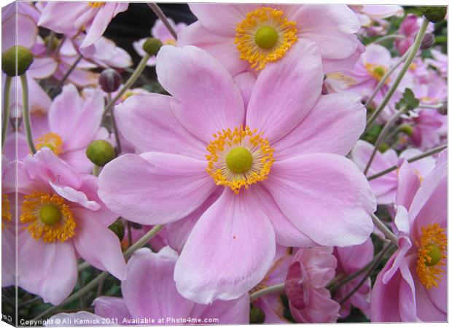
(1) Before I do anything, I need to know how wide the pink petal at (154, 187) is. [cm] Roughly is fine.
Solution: 2 centimeters.
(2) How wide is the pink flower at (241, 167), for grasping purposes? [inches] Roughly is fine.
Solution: 3 inches.
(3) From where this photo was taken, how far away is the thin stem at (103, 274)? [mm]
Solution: 228 millimeters.
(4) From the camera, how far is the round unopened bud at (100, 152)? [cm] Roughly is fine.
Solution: 22 centimeters.
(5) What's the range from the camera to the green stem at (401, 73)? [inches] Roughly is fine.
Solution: 9 inches.
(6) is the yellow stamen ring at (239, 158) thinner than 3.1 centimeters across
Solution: Yes.
